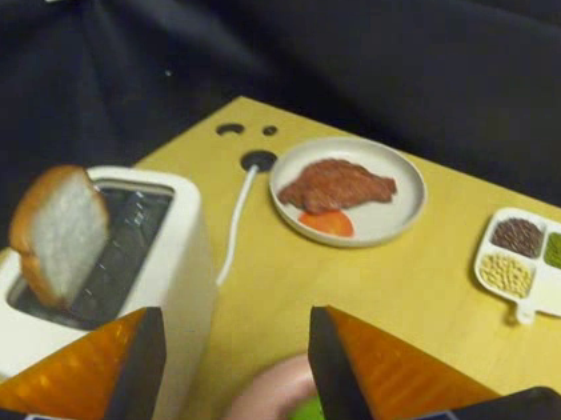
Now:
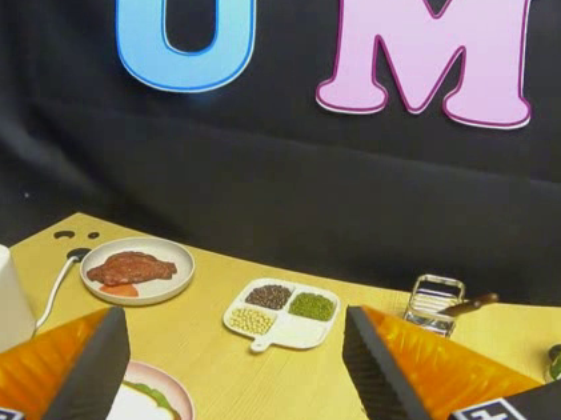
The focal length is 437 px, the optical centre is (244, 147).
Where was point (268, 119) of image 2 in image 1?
[538, 0]
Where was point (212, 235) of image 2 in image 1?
[434, 137]
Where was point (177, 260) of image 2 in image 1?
[397, 175]
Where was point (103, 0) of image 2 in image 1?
out of view
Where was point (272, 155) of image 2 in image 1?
[536, 48]
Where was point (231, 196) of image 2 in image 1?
[468, 95]
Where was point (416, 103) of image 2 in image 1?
out of view
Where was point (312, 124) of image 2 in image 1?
out of view
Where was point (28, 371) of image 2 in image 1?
on the gripper
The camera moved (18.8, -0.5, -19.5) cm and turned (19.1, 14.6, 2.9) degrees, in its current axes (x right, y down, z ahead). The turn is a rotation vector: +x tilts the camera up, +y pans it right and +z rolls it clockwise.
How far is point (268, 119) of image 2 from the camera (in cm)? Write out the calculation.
In image 1: (538, 0)
Lens distortion: too large to triangulate
Depth by eye ≈ 73.1 cm
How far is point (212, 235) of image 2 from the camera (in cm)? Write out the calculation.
In image 1: (434, 137)
Lens distortion: too large to triangulate
Depth by eye ≈ 84.9 cm
